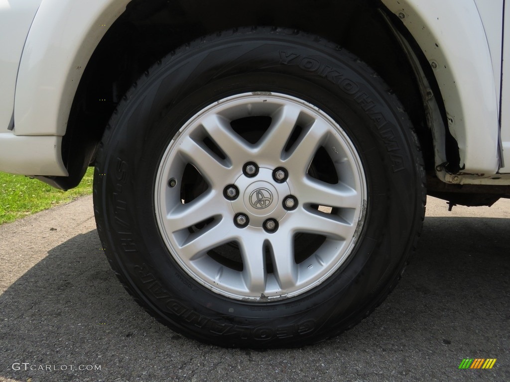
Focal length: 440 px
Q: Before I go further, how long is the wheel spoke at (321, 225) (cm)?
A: Around 14.4 cm.
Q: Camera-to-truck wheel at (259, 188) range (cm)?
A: Around 101.8 cm.
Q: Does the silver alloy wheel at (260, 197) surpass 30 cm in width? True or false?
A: True.
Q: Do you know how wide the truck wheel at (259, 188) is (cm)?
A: Around 74.9 cm.
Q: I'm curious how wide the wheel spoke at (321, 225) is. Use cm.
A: Around 5.0 cm.
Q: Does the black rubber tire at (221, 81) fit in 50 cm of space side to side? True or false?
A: False.
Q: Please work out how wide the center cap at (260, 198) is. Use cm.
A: Around 8.2 cm.
